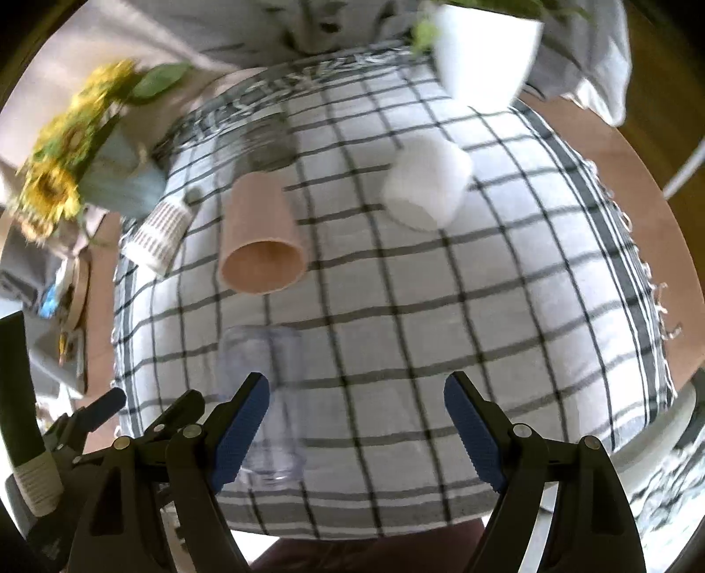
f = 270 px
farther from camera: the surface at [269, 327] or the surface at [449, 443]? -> The surface at [269, 327]
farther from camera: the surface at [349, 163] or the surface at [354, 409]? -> The surface at [349, 163]
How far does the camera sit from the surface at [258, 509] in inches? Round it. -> 8 inches
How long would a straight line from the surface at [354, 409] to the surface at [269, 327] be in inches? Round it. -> 4 inches
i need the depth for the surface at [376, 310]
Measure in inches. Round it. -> 9 inches
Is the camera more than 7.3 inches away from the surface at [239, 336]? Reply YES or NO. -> YES
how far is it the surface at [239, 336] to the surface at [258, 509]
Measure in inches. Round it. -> 7 inches
